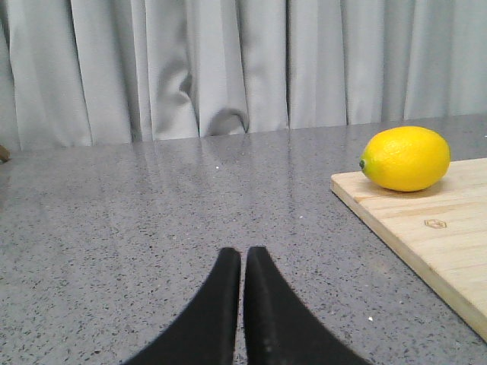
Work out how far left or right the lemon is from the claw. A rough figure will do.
right by 15 centimeters

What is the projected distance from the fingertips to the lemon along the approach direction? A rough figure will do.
about 22 centimeters

